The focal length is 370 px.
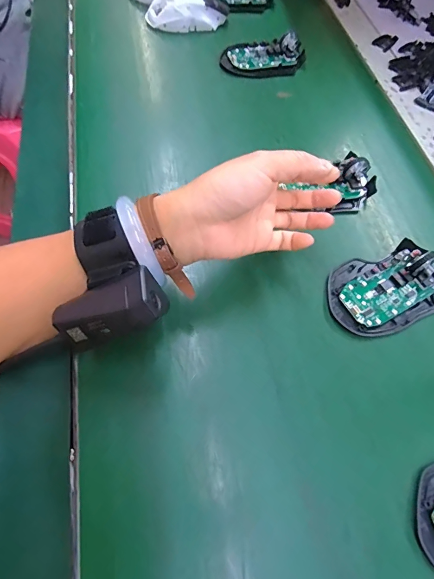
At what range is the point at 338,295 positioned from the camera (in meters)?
0.325

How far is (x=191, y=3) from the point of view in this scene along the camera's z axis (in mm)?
505

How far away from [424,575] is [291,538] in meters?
0.083

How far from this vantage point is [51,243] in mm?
255

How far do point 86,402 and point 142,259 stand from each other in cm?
11.7

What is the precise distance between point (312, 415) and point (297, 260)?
13.6cm

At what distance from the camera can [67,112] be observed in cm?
41.4

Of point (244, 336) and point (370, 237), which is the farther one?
point (370, 237)

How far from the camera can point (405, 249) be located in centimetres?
34.5

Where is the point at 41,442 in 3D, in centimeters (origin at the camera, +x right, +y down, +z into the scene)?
(-12.0, 10.5, 25.0)

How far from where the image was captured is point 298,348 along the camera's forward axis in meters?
0.313

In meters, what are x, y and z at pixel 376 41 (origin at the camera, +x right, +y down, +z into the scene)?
(0.240, -0.373, 0.551)

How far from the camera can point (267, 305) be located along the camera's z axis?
0.324 metres

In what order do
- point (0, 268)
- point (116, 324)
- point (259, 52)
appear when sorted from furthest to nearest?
point (259, 52), point (0, 268), point (116, 324)

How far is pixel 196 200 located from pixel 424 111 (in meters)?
0.405

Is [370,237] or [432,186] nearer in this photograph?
[370,237]

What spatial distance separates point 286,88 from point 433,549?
0.492 metres

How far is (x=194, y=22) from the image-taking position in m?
0.512

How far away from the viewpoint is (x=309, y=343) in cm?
31.4

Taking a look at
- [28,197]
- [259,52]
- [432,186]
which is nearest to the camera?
[28,197]

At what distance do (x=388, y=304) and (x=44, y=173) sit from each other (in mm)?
356

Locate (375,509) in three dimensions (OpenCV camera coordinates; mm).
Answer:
(108, 149, 249)

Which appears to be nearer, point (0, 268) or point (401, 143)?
point (0, 268)
